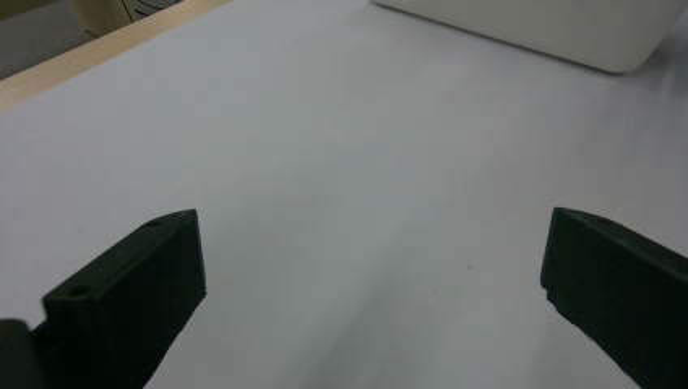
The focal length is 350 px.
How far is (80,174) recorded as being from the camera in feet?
0.756

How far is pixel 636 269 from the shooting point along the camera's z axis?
68mm

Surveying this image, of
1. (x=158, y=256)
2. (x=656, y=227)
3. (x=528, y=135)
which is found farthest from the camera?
(x=528, y=135)

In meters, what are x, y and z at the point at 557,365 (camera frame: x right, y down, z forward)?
(0.096, 0.077, 0.156)

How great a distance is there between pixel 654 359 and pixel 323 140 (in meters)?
0.212

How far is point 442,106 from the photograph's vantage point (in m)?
0.276

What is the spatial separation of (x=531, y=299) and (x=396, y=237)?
0.074 m

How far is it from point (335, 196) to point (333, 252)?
0.129ft

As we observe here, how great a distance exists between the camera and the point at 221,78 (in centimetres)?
30.3

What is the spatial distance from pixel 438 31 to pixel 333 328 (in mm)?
308

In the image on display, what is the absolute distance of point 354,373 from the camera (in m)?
0.155

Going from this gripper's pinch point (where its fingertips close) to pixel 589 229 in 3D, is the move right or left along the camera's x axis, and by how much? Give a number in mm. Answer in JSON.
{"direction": "right", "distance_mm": 45}

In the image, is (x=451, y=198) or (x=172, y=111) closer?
(x=451, y=198)

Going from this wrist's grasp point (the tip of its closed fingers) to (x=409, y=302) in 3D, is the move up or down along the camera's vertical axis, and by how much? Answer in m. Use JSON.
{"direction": "down", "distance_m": 0.046}

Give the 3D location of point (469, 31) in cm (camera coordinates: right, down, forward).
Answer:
(12.2, -15.9, 34.1)

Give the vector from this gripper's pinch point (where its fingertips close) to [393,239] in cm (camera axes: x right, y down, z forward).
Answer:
(1.8, 1.8, 8.6)

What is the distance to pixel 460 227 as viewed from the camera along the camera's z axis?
0.669ft

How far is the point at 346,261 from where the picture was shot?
0.190 m

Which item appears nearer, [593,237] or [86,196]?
[593,237]

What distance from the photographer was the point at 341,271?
0.612ft

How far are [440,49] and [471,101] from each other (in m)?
0.080

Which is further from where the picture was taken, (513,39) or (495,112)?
(513,39)

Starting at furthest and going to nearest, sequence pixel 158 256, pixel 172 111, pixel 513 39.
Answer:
pixel 513 39
pixel 172 111
pixel 158 256

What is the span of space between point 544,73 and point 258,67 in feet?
0.814

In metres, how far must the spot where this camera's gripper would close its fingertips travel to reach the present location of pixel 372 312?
0.077

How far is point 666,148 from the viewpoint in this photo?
0.241 meters

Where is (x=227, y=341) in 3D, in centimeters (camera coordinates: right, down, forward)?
(-5.4, 6.8, 16.3)
